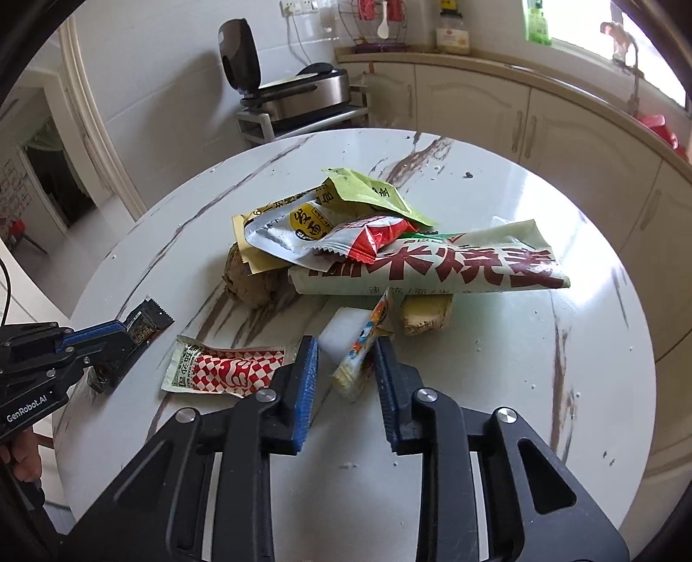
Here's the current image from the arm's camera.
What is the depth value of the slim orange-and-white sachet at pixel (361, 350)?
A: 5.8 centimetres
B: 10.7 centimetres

B: 10.7 centimetres

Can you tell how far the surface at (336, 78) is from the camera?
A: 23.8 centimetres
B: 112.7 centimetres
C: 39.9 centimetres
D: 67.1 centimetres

D: 67.1 centimetres

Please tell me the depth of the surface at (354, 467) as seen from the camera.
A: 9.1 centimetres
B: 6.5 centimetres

A: 9.1 centimetres

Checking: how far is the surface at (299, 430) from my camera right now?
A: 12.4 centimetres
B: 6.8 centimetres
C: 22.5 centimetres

B: 6.8 centimetres

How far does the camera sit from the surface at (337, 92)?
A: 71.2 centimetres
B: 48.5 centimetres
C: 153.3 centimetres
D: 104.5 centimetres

A: 71.2 centimetres

